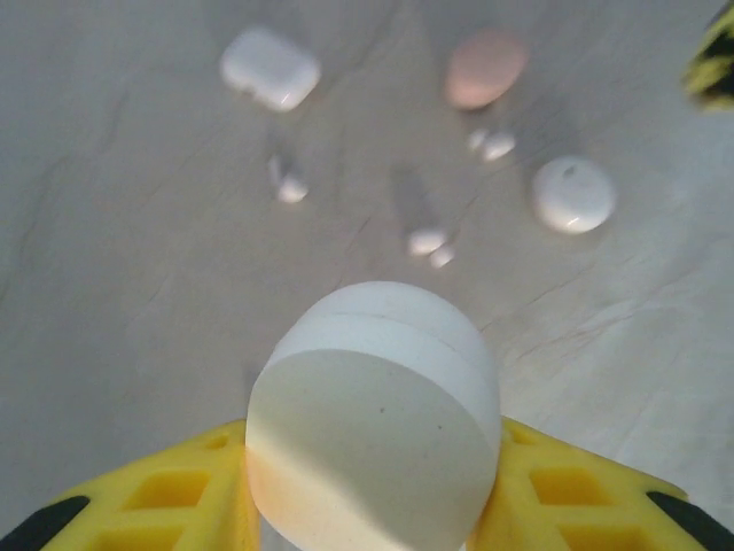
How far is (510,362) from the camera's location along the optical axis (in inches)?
9.78

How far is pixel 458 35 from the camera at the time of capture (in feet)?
1.089

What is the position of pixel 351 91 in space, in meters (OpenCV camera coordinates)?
(-0.006, -0.125, 0.303)

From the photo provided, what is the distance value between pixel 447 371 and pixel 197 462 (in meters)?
0.041

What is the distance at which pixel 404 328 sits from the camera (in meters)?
0.066

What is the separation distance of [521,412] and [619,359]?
69 millimetres

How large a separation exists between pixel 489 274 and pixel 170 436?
192mm

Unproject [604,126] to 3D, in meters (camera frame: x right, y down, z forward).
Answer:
(0.173, -0.106, 0.315)

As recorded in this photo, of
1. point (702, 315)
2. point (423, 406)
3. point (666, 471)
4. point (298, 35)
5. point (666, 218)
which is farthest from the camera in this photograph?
point (298, 35)

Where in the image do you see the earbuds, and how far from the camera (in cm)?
[427,241], 25.7 cm

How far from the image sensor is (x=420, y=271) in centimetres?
26.2

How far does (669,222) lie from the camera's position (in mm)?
292

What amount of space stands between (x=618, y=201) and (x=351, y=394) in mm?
295

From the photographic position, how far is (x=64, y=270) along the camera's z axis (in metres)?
0.242

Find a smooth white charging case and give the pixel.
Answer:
(373, 414)

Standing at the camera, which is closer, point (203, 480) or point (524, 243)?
point (203, 480)

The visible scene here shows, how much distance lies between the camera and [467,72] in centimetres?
28.7

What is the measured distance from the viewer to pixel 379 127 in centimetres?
29.5

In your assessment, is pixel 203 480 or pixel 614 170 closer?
pixel 203 480
